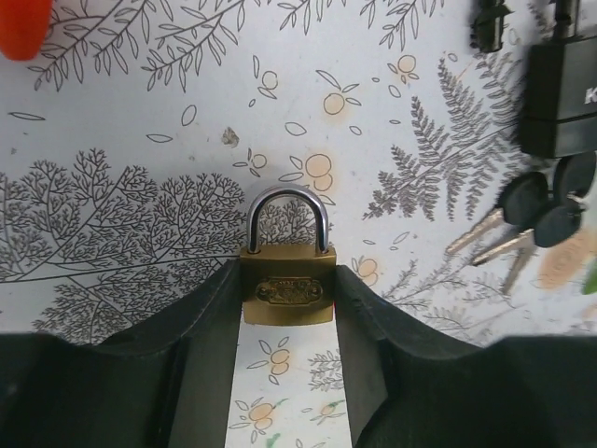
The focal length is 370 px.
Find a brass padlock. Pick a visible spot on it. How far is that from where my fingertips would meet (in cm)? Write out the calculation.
Where the fingertips would meet: pixel (287, 271), depth ≈ 14.9 cm
Brass padlock: pixel (286, 279), depth ≈ 14.1 cm
Ahead = object depth - fingertip depth = 14.1 - 14.9 = -0.8 cm
Right of the fingertips ≈ 0.0 cm
Down from the fingertips ≈ 0.2 cm
Distance = √(ahead² + right² + down²) = √((-0.8)² + 0.0² + 0.2²) = 0.8 cm
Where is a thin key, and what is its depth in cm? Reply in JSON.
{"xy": [523, 198], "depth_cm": 18.7}
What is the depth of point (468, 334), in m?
0.231
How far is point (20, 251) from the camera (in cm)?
12.0
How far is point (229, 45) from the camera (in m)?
0.117
